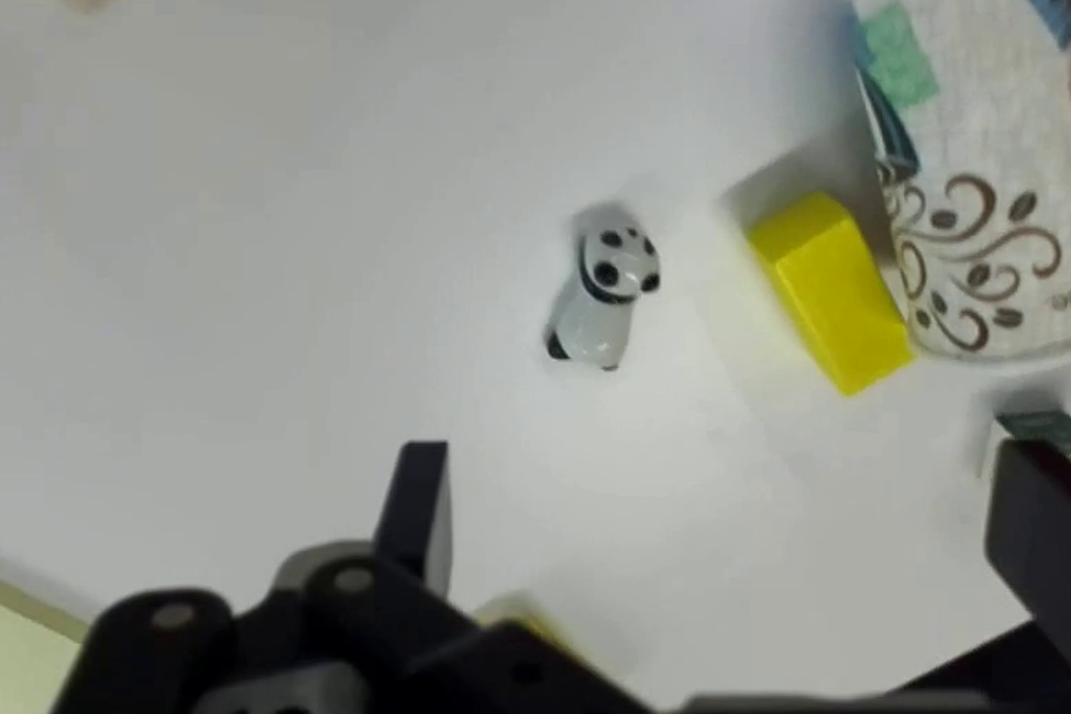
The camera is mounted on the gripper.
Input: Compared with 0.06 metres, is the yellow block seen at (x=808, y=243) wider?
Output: No
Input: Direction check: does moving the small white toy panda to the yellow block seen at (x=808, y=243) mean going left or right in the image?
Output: Right
